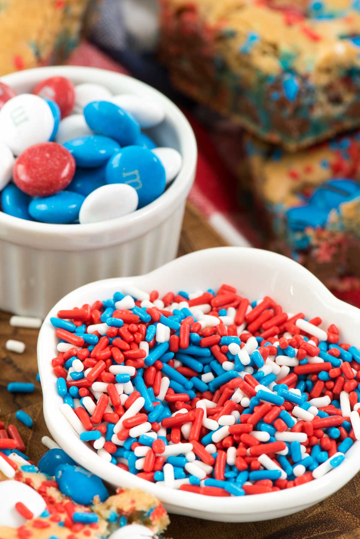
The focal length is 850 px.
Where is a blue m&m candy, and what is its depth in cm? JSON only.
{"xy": [137, 172], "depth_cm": 18.4}
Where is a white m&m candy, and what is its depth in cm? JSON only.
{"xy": [108, 203], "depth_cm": 17.9}
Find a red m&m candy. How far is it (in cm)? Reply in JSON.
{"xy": [43, 169], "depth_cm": 17.9}
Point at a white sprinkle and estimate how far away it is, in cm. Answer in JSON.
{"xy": [129, 413], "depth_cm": 15.8}
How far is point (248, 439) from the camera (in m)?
0.155
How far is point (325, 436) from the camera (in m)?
0.159
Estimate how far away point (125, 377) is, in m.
0.161
